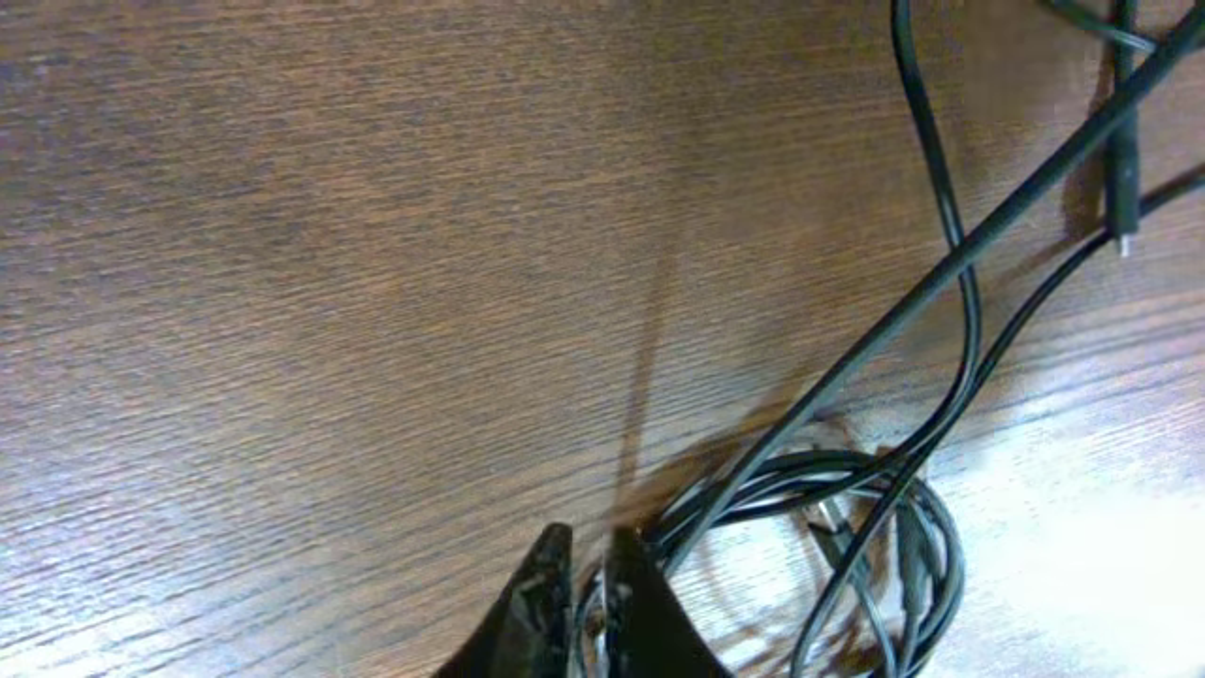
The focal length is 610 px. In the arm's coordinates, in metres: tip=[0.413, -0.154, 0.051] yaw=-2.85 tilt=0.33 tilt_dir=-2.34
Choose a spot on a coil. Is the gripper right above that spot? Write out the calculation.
Coil: pixel (900, 547)
Where the gripper would land: (530, 408)
Gap right in the image ≈ 0.120 m
Gap up in the image ≈ -0.061 m
Image right, in the arm's axes = (cos(yaw), sin(yaw)) = (cos(-2.85), sin(-2.85)) = (-0.958, -0.287)
Image up, in the arm's axes = (-sin(yaw), cos(yaw)) = (0.287, -0.958)
Move = gap right × image right + gap up × image up = 0.120 × (-0.958, -0.287) + (-0.061) × (0.287, -0.958) = (-0.132, 0.024) m
New position = tip + move = (0.413, -0.154) + (-0.132, 0.024) = (0.281, -0.130) m
Distance to move = √((-0.132)² + 0.024²) = 0.134 m
Lined up (within 0.02 m)? 0.134 ≥ 0.02, so no
